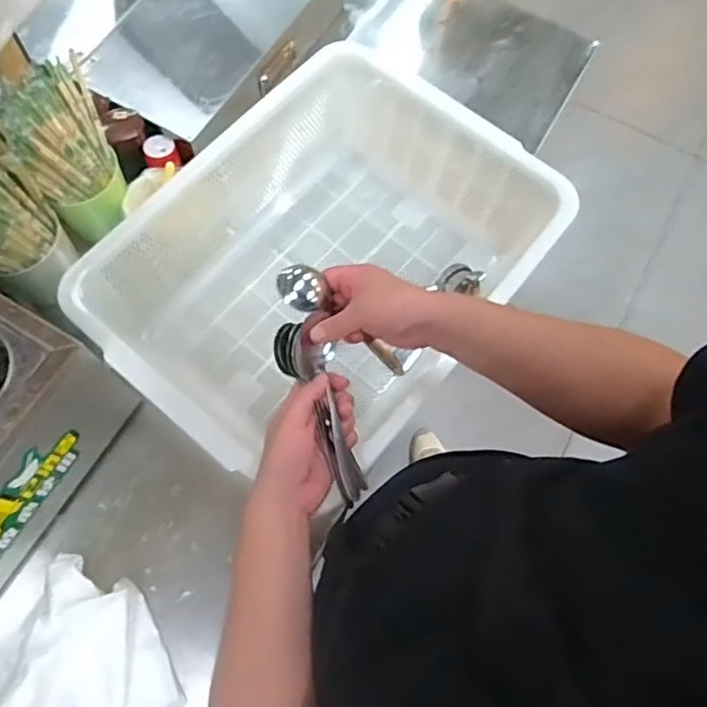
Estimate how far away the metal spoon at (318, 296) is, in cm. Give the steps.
Opposite edges: (276, 284), (403, 366)
Actual size across the line of sight: about 16.3 cm
Size in pixels = sqrt((403 - 276)^2 + (366 - 284)^2) = 151 px
Focal length: about 600 px
Distance = focal length * actual size / size in pixels = 600 * 16.3 / 151 = 64.8 cm
